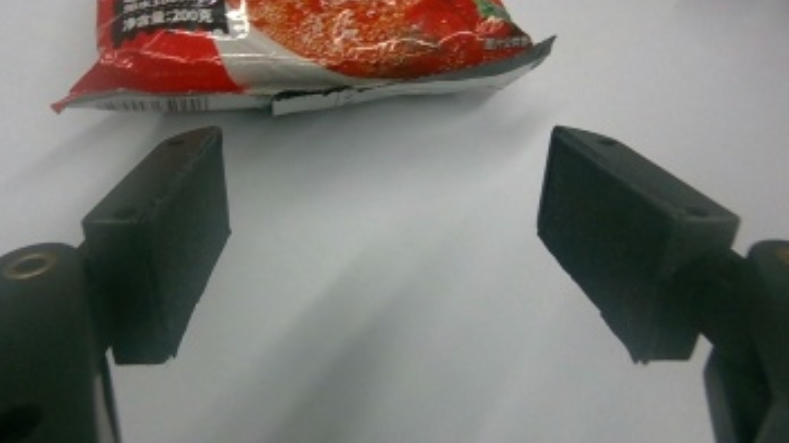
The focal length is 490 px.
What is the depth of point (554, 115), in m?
0.19
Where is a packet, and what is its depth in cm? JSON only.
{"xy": [315, 10], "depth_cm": 14.9}
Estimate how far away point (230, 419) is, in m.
0.12
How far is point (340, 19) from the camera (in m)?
0.15
